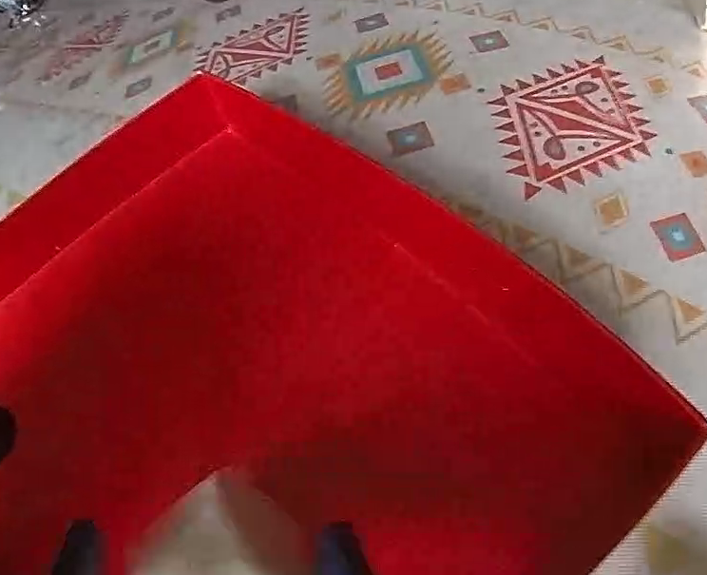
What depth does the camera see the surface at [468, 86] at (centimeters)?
25.4 centimeters
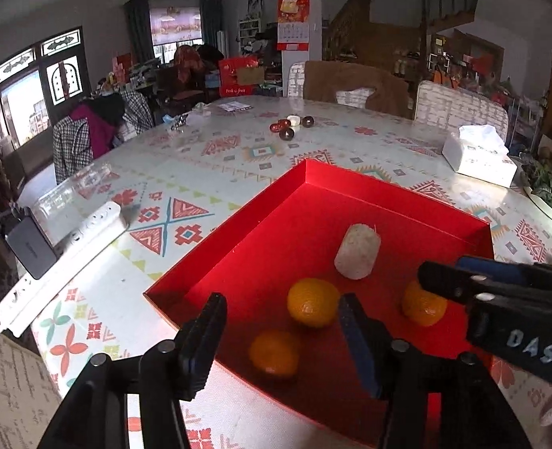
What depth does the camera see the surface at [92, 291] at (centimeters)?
19.2 centimeters
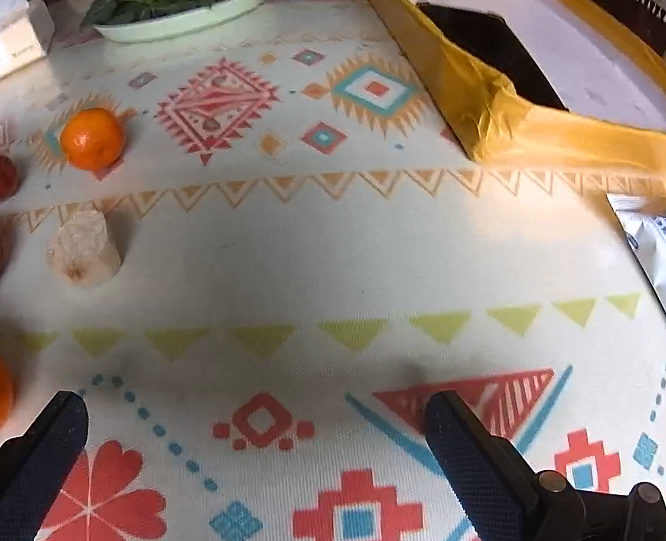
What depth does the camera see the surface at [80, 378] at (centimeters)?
11.9 centimeters
